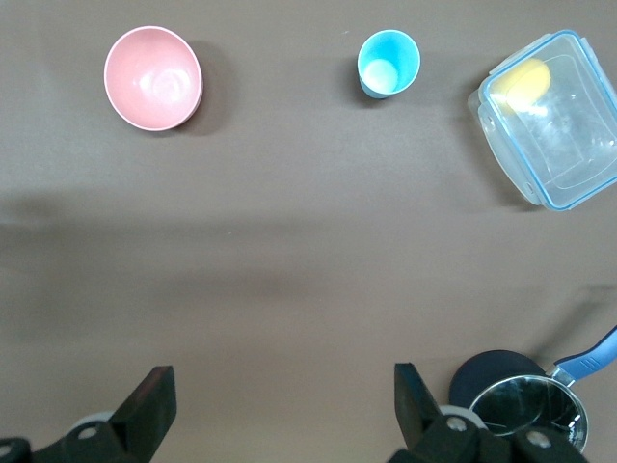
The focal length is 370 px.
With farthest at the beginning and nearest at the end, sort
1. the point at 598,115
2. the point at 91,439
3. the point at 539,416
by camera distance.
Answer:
the point at 539,416 → the point at 598,115 → the point at 91,439

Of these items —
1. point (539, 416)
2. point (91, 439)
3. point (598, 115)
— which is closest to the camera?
point (91, 439)

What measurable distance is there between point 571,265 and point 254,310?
1.625 ft

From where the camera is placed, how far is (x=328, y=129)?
54.9cm

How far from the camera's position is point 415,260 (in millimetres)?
574

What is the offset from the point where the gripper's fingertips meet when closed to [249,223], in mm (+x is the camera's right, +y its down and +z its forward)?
(-84, -75, 413)

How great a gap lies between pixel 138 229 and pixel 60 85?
0.243m

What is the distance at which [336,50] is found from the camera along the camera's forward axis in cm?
53.2

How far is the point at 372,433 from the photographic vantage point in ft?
2.047

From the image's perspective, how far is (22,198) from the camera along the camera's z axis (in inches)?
23.06

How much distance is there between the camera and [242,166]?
564mm

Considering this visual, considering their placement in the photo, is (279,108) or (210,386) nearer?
(279,108)

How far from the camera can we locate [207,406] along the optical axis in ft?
2.064

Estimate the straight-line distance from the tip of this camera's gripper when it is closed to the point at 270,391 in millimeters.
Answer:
502

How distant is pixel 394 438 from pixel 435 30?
64.1 cm

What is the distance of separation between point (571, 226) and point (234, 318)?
53.7 centimetres

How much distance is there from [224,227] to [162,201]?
104 mm

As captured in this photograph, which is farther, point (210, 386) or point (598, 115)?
point (210, 386)

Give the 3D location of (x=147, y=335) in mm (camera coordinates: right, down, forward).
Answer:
(-269, 169, 614)

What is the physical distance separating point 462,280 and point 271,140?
0.362 metres

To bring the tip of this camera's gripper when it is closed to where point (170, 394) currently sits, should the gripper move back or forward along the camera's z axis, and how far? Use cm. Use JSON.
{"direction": "back", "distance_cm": 1.8}

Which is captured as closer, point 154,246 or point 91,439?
point 91,439

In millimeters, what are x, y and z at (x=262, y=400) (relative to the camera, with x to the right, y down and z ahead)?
(-81, 281, 623)

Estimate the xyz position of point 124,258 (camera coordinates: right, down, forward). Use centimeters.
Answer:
(-29.8, 4.2, 59.5)

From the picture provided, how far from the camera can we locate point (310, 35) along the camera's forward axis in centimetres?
53.0

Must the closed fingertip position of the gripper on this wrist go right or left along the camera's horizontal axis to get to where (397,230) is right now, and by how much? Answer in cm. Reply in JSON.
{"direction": "right", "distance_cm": 14.3}

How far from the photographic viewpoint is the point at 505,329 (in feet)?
1.919
